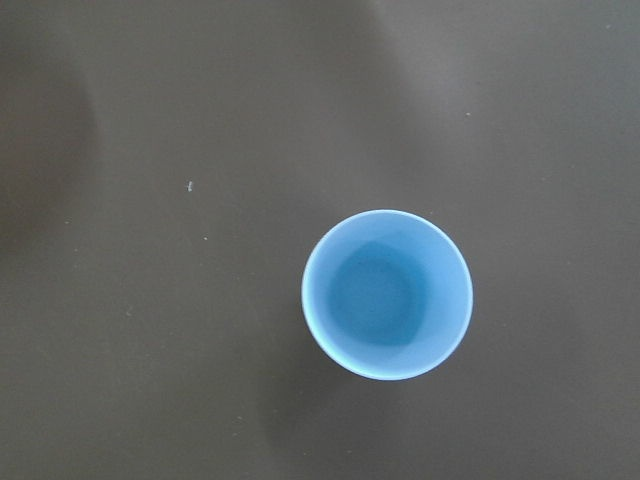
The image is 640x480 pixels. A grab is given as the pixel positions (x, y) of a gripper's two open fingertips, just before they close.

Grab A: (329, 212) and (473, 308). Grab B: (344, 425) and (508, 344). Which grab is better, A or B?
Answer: A

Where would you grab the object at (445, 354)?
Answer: [[322, 368], [469, 266]]

